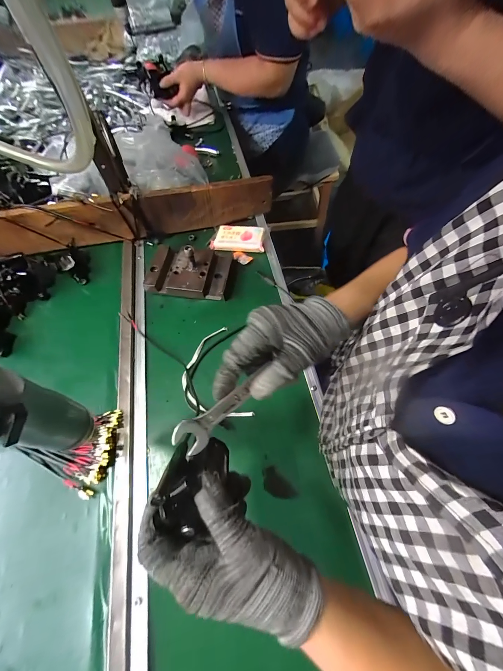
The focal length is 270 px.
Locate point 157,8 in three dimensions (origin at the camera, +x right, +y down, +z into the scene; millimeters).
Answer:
(-318, -1105, 900)

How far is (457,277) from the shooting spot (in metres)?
0.188

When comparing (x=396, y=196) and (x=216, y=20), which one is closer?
(x=396, y=196)

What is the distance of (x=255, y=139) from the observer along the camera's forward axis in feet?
2.691

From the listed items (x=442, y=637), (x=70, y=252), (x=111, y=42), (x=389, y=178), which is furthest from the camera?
(x=111, y=42)

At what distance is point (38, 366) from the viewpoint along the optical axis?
454 mm

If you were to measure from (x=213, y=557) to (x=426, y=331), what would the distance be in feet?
0.721

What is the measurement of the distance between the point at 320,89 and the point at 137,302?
1289 mm

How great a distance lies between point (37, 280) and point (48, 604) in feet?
1.538

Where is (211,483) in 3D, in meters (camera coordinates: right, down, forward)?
(-0.031, 0.113, 0.203)

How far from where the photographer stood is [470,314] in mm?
173

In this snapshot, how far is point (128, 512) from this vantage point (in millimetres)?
339

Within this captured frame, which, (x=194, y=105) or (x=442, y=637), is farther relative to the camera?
(x=194, y=105)

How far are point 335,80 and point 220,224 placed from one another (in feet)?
3.654

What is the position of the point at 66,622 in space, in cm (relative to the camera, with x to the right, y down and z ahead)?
(-20.3, 31.5, 29.2)

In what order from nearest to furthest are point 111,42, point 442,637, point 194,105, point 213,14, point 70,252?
point 442,637
point 70,252
point 213,14
point 194,105
point 111,42

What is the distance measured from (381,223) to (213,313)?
1.211 feet

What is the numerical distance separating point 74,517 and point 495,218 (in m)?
0.512

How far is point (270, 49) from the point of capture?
2.459 ft

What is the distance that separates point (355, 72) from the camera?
1143mm

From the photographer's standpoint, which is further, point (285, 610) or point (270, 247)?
point (270, 247)

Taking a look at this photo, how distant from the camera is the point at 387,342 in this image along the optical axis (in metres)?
0.235

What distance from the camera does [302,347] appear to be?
0.223m
